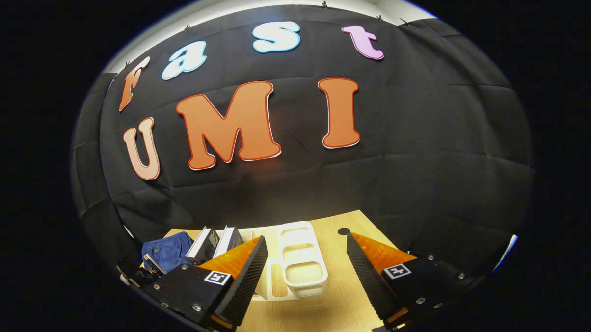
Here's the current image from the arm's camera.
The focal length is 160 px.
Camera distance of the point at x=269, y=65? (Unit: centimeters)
Around 47 centimeters.

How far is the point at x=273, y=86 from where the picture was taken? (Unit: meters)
About 0.49 meters from the camera.

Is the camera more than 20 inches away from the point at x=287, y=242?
No.

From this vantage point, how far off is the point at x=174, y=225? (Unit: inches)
Approximately 25 inches.

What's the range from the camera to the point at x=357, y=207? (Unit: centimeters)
75 centimeters from the camera.

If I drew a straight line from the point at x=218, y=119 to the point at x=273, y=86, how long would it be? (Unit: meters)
Best guess: 0.24 meters.

